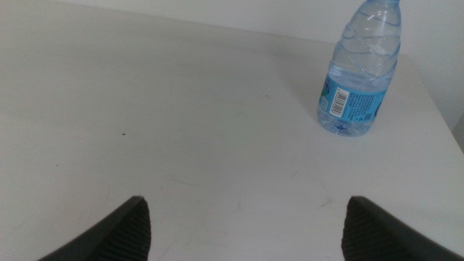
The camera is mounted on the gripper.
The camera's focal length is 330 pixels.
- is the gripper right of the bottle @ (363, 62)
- No.
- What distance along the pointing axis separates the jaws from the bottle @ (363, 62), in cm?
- ~22.7 centimetres.
